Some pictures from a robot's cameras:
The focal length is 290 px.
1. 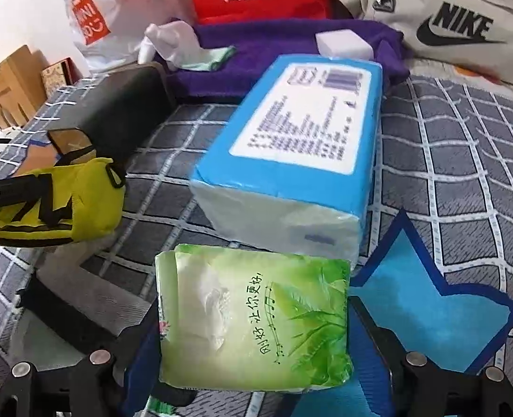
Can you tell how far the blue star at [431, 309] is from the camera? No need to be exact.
5 in
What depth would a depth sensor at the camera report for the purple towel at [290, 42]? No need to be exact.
15 in
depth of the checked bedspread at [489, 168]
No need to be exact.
7 in
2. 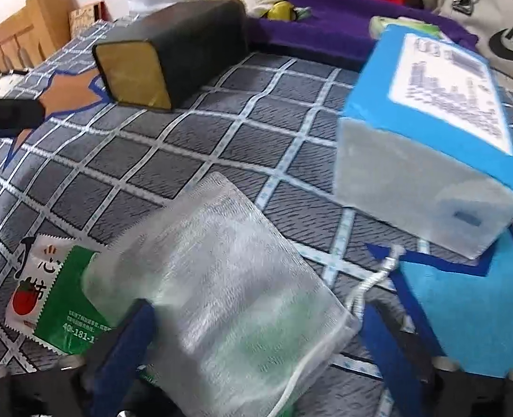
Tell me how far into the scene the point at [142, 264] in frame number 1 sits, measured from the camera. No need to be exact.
7 in
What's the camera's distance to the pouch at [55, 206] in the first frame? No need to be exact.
6 in
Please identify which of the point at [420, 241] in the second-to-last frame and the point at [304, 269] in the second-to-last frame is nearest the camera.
the point at [304, 269] in the second-to-last frame
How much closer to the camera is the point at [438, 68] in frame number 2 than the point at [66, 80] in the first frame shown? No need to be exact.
23 in
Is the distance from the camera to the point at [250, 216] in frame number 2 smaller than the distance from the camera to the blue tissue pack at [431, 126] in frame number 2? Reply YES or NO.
NO
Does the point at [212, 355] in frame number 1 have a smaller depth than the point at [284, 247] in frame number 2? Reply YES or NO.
YES
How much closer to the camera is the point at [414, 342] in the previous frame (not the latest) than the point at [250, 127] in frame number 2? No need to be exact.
3 in
